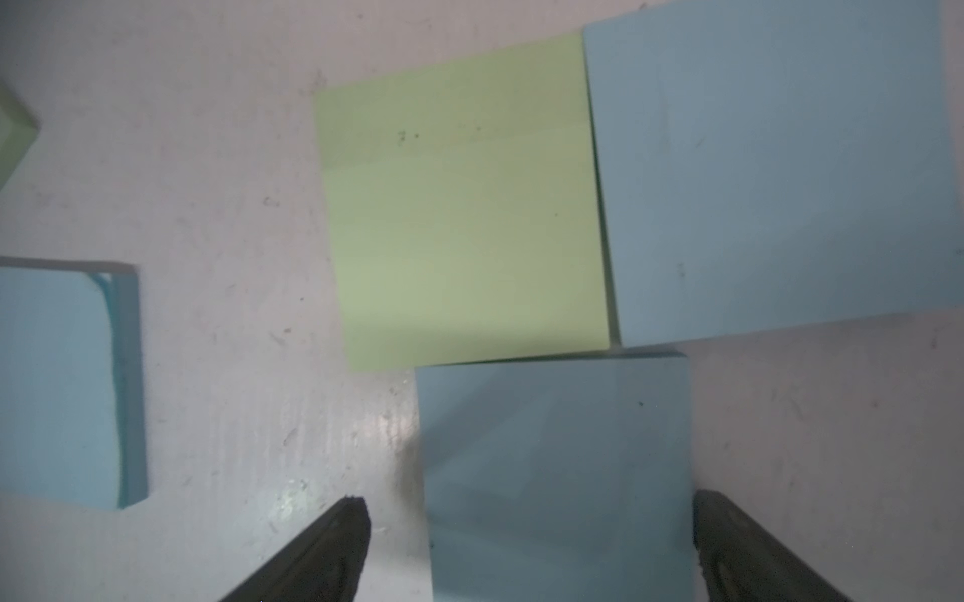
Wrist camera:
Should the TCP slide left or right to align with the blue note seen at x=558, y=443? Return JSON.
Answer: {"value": "right"}
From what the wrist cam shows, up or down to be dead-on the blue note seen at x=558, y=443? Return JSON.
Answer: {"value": "up"}
